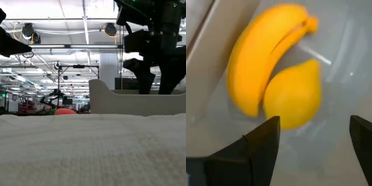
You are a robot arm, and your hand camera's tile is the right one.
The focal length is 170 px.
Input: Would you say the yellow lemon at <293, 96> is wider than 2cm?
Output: yes
